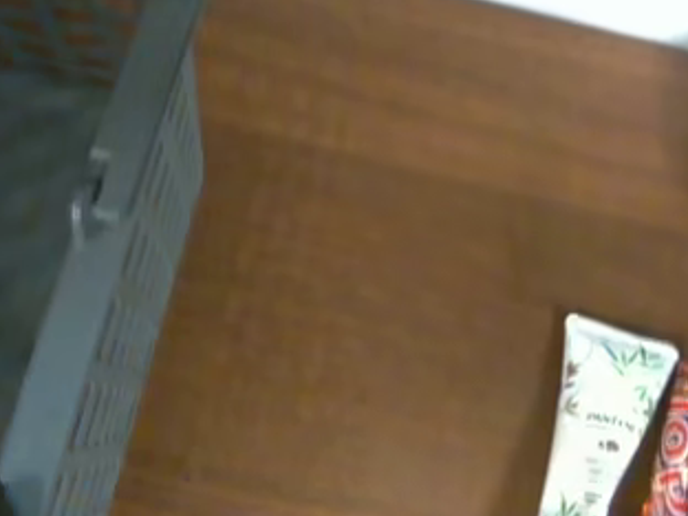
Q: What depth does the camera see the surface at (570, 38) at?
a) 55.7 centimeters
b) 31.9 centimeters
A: a
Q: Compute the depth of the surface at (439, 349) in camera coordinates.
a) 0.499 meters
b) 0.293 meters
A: a
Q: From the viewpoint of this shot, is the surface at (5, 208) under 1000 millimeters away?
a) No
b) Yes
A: b
